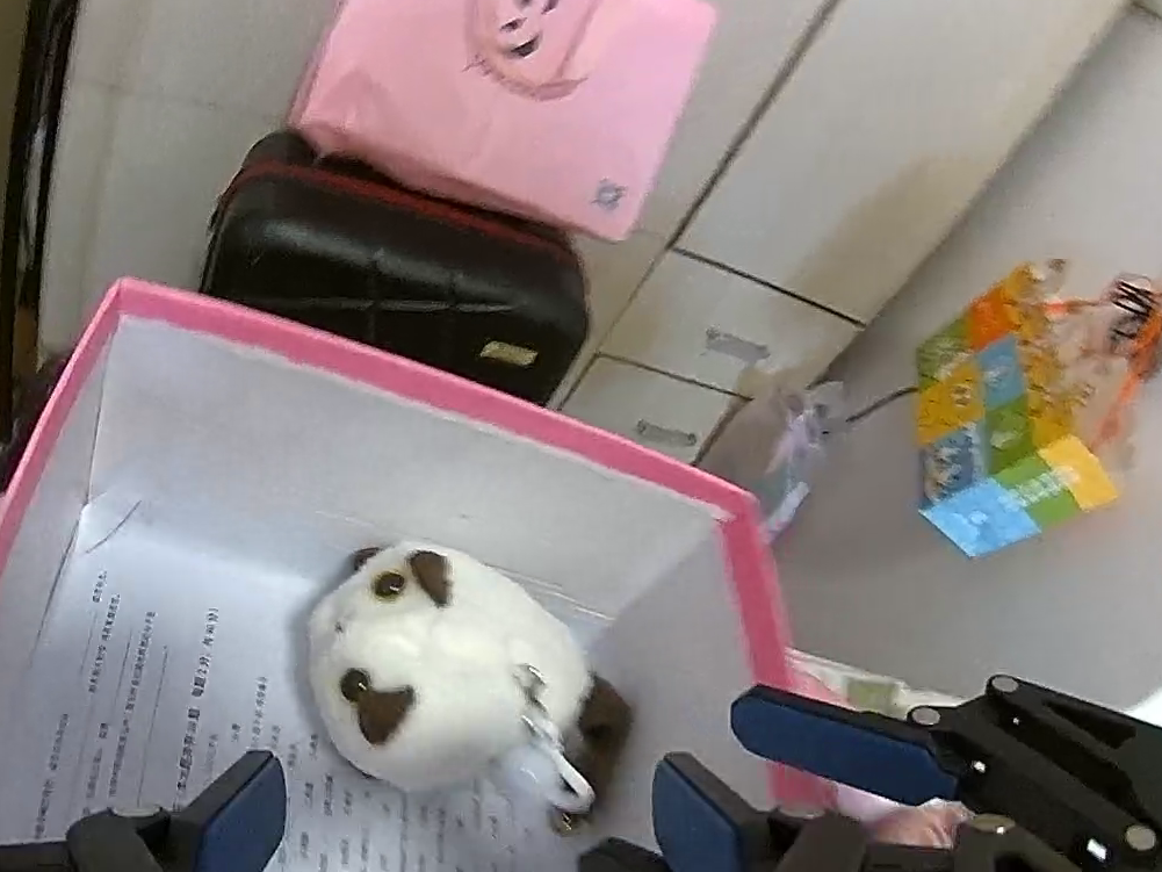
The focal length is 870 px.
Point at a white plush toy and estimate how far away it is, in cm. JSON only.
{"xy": [439, 669], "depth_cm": 23.8}
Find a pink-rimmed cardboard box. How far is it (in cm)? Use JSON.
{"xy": [747, 559], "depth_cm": 26.2}
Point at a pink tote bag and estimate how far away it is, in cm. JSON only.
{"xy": [509, 48], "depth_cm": 64.5}
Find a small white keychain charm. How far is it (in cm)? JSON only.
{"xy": [549, 773], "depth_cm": 25.0}
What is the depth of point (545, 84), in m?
0.666
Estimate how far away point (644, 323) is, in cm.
106.8
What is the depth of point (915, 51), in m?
0.737
